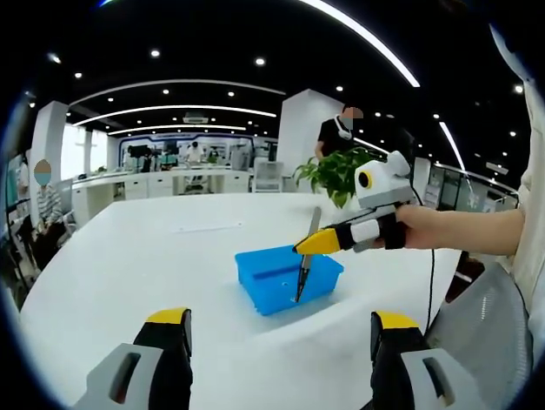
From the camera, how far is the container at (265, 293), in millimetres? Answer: 228 mm.
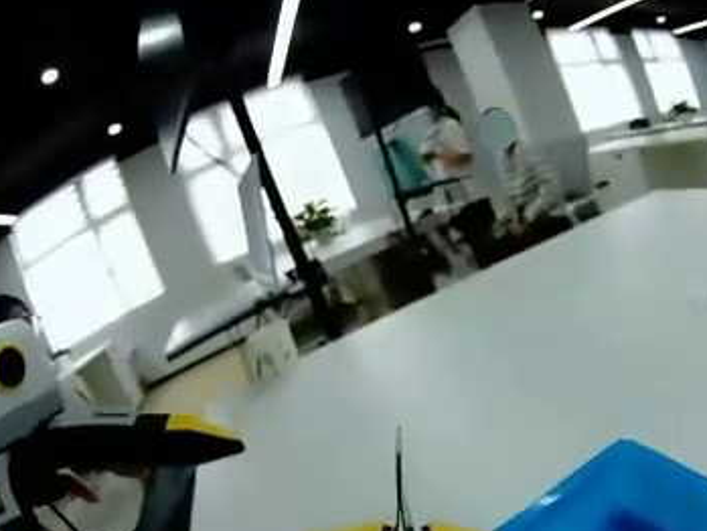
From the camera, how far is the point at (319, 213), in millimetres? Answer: 3116 mm.
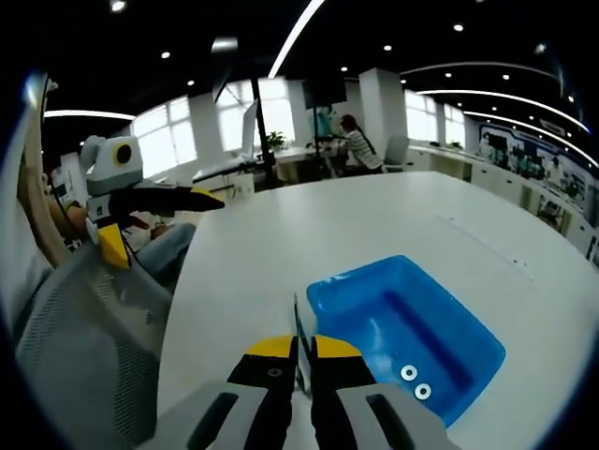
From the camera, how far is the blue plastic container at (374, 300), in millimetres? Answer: 213 mm.
